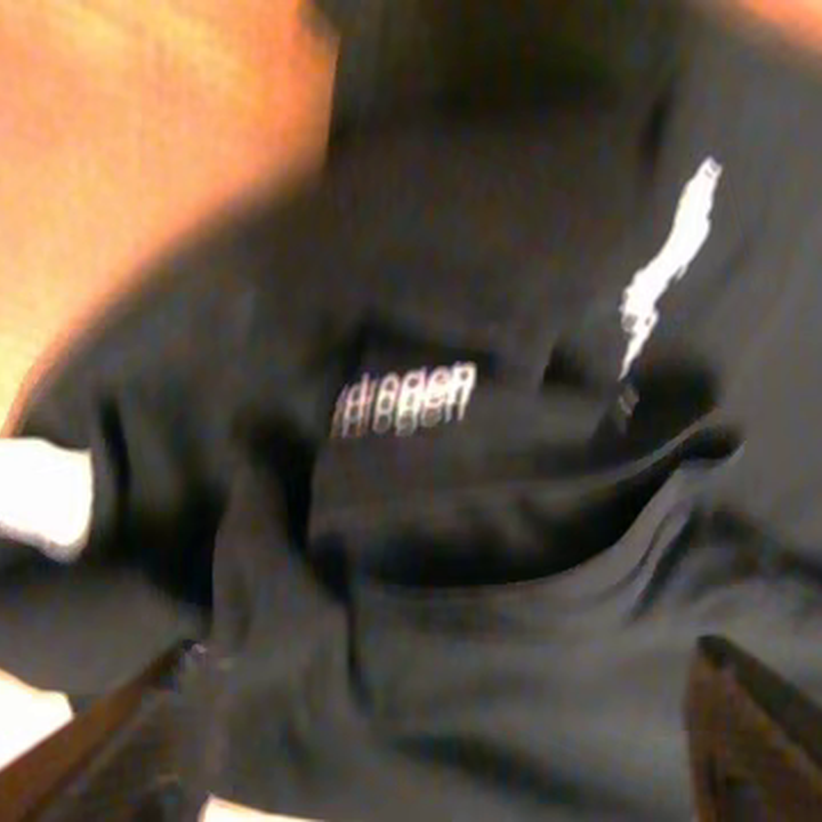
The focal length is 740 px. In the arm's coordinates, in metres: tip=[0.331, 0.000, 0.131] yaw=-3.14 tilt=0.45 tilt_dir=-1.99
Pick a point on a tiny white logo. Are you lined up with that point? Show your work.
Tiny white logo: pixel (670, 263)
Where the gripper would land: (348, 495)
Gap right in the image ≈ 0.106 m
Gap up in the image ≈ 0.076 m
Image right, in the arm's axes = (cos(yaw), sin(yaw)) = (cos(-3.14), sin(-3.14)) = (-1.000, -0.002)
Image up, in the arm's axes = (-sin(yaw), cos(yaw)) = (0.002, -1.000)
Move = gap right × image right + gap up × image up = 0.106 × (-1.000, -0.002) + 0.076 × (0.002, -1.000) = (-0.106, -0.076) m
Goal = tip + move = (0.331, 0.000) + (-0.106, -0.076) = (0.225, -0.076) m
Distance to move = √((-0.106)² + (-0.076)²) = 0.130 m
Lined up (within 0.02 m)? 0.130 ≥ 0.02, so no
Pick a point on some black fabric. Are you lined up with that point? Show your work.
Black fabric: pixel (457, 583)
Where the gripper would land: (348, 495)
Gap right in the image ≈ 0.035 m
Gap up in the image ≈ -0.029 m
Image right, in the arm's axes = (cos(yaw), sin(yaw)) = (cos(-3.14), sin(-3.14)) = (-1.000, -0.002)
Image up, in the arm's axes = (-sin(yaw), cos(yaw)) = (0.002, -1.000)
Move = gap right × image right + gap up × image up = 0.035 × (-1.000, -0.002) + (-0.029) × (0.002, -1.000) = (-0.035, 0.029) m
Goal = tip + move = (0.331, 0.000) + (-0.035, 0.029) = (0.296, 0.029) m
Distance to move = √((-0.035)² + 0.029²) = 0.045 m
Lined up (within 0.02 m)? 0.045 ≥ 0.02, so no
